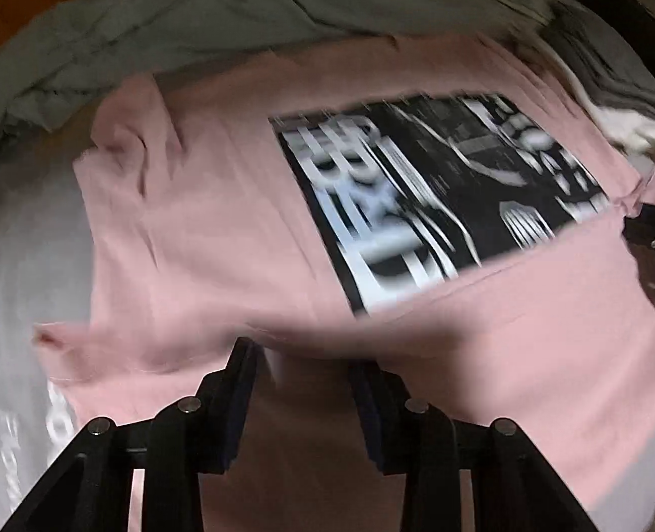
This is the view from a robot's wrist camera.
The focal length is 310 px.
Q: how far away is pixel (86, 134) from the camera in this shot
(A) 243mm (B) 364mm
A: A
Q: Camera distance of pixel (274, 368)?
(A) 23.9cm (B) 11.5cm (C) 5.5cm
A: B
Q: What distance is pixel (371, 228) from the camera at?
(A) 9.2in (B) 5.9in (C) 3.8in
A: B
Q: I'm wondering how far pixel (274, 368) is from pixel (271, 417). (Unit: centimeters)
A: 2.0cm.
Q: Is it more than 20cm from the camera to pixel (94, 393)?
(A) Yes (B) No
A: B
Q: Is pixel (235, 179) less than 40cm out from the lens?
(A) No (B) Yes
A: B
